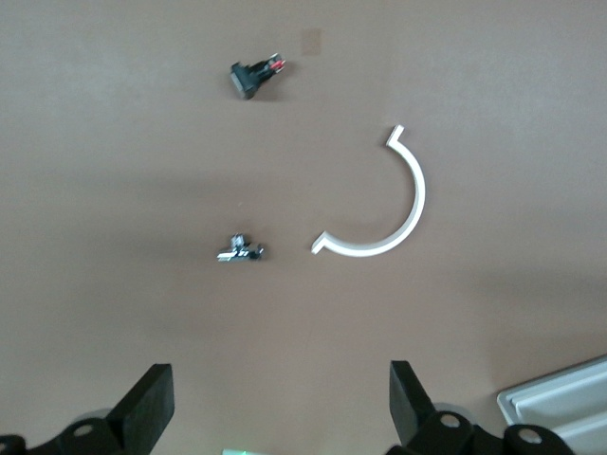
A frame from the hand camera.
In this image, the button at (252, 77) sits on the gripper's left.
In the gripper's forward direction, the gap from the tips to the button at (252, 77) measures 281 millimeters.
